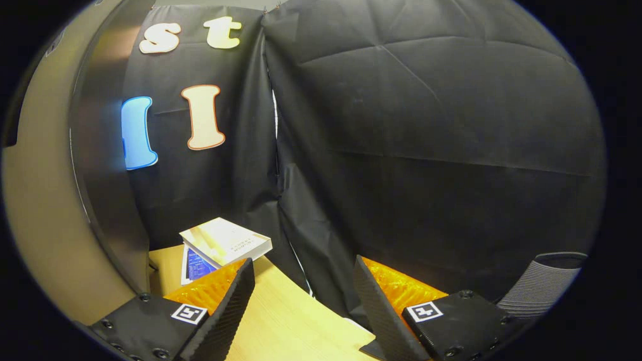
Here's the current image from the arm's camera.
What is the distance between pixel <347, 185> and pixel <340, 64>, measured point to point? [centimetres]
46.0cm
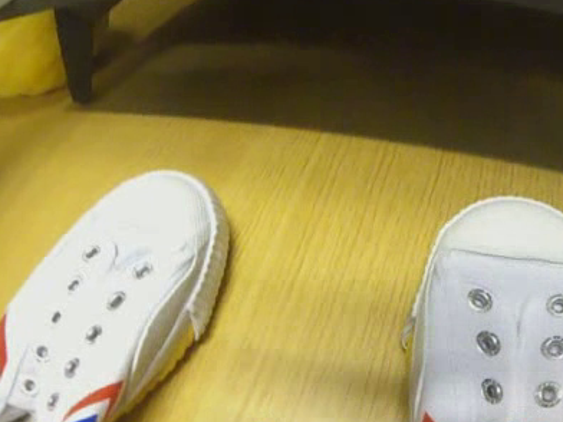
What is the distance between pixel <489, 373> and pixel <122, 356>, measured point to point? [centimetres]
12.4cm
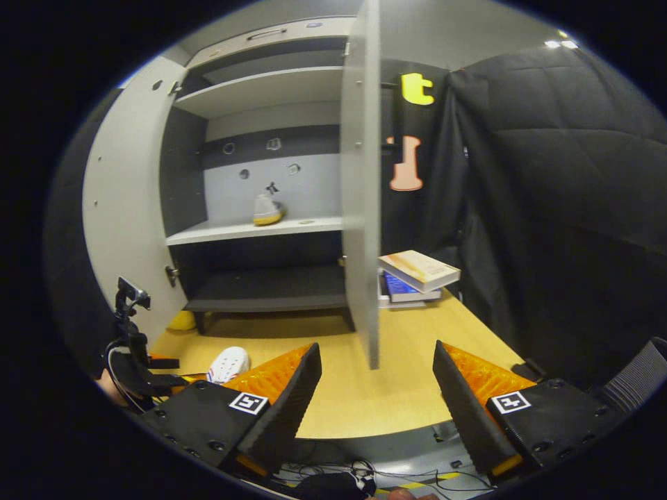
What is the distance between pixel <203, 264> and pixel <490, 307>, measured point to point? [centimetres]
120.1cm
